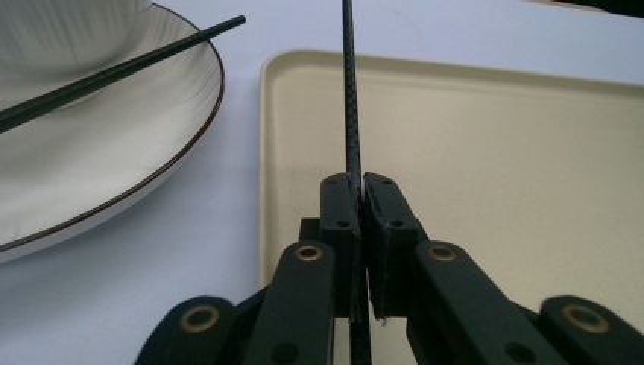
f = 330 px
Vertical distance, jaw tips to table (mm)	33
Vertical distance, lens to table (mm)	120
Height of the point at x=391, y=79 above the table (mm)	0
